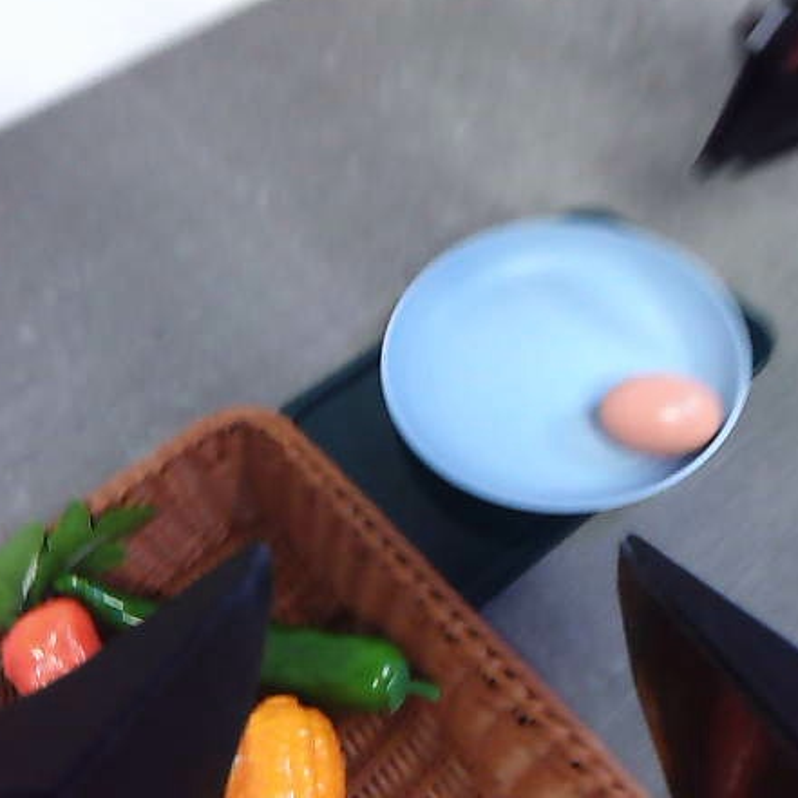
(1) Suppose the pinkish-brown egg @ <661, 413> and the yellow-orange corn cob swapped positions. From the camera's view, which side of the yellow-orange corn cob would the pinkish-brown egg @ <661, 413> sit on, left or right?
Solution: left
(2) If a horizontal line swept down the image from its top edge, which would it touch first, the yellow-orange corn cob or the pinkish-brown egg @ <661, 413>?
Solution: the pinkish-brown egg
